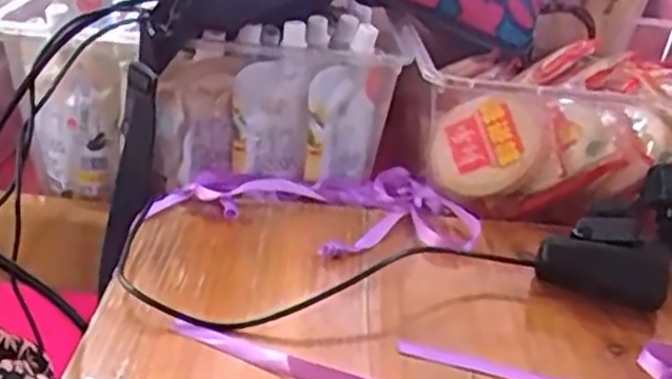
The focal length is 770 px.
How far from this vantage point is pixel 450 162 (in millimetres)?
572

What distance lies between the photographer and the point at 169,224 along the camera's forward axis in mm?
497

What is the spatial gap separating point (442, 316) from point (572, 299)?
0.257 ft

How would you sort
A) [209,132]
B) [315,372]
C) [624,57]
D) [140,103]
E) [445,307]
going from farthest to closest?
[624,57] → [209,132] → [140,103] → [445,307] → [315,372]

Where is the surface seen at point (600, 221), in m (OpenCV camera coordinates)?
(0.155, 0.019, 0.453)

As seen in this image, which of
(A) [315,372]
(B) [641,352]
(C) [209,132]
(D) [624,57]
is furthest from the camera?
(D) [624,57]

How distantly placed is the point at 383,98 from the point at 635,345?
0.27 metres

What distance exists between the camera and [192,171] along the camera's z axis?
1.940ft

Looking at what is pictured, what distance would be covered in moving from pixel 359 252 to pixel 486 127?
6.32 inches

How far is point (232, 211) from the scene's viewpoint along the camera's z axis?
0.51m

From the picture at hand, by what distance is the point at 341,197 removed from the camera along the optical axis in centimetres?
57.7

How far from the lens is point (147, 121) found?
525 millimetres

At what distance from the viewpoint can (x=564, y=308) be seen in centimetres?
44.7

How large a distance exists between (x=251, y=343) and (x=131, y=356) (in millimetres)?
59

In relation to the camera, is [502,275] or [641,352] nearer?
[641,352]

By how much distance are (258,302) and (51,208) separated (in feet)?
0.78

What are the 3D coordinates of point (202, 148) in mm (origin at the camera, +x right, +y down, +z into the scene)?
(-102, -31, 587)

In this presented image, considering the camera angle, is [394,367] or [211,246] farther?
[211,246]

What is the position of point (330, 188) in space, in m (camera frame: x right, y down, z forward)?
(-0.005, 0.000, 0.587)

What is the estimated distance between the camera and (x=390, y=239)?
1.626ft

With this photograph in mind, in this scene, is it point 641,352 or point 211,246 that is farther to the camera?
point 211,246

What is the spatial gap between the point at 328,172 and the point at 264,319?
20.7 cm

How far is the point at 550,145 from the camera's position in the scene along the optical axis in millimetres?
568
